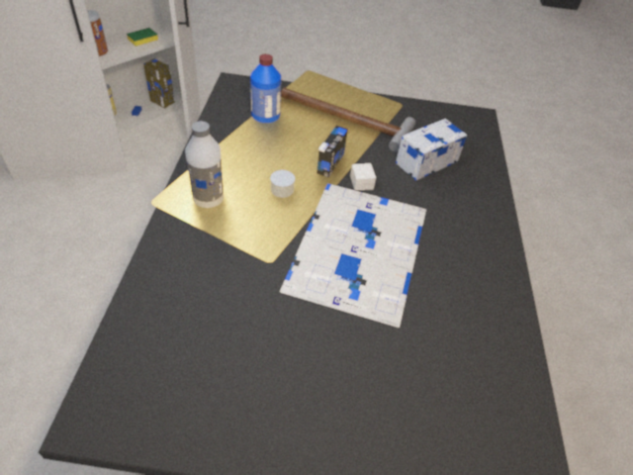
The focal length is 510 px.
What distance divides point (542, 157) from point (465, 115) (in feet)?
3.651

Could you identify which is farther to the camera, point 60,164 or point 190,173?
point 60,164

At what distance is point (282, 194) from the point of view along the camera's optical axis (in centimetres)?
103.0

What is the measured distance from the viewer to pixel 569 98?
2.567m

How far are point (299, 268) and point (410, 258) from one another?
0.691 feet

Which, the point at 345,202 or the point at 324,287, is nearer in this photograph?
the point at 324,287

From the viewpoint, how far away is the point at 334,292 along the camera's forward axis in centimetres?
88.7

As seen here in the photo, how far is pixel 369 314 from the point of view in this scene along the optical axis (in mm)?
862

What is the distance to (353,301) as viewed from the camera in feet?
2.878

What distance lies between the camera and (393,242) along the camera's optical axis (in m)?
0.975

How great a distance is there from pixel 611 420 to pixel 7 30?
6.755 ft

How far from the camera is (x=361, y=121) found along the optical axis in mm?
1204

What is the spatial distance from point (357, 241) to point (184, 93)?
3.644ft

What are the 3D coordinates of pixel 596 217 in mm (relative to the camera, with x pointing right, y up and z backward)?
(1092, 79, -1990)

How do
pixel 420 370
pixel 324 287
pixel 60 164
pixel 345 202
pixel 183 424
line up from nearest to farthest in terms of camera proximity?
pixel 183 424, pixel 420 370, pixel 324 287, pixel 345 202, pixel 60 164

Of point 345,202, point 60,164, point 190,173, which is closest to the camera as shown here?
point 190,173

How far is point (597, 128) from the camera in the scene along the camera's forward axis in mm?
2408

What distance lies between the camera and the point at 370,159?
114.0 centimetres

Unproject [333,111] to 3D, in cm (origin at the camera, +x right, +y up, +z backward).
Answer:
(4.1, 30.1, -122.1)

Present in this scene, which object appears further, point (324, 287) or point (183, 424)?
point (324, 287)

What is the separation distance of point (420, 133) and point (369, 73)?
1603 millimetres

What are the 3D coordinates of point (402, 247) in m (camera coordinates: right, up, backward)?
(0.162, -0.020, -0.968)

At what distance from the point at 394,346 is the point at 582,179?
1696 millimetres
